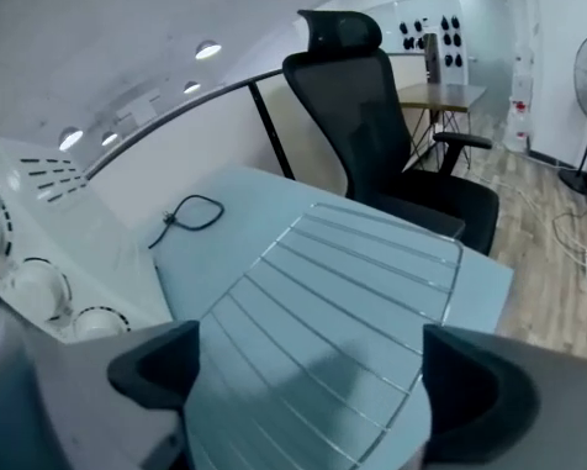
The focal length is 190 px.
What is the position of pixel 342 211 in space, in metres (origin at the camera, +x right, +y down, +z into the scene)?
(0.071, -0.034, 0.264)

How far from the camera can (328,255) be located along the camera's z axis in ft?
0.714

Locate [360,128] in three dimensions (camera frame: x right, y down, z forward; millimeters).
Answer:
(227, -366, 562)

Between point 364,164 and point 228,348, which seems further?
point 364,164

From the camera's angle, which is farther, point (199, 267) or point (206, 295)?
point (199, 267)

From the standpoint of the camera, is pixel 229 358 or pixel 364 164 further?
pixel 364 164

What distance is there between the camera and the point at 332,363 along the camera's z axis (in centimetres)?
13.6

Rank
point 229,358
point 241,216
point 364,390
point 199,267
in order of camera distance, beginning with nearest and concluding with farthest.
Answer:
point 364,390 → point 229,358 → point 199,267 → point 241,216

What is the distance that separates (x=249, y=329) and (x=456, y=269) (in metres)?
0.221

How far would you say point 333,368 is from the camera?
0.133m

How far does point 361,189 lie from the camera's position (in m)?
0.606

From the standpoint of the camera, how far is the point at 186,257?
0.323m

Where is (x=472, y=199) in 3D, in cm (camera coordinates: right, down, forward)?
(68.6, -13.8, 52.7)

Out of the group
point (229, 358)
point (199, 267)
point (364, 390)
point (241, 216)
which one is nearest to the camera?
point (364, 390)

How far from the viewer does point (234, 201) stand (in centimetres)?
41.1

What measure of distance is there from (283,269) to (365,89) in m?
0.699

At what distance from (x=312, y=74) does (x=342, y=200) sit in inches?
17.78

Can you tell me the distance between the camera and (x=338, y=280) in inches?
7.48

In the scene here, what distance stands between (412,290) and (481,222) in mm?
612

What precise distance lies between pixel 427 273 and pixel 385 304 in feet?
0.178

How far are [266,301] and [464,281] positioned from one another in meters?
0.205

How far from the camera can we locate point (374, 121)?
58.4 centimetres

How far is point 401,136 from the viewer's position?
2.184 feet
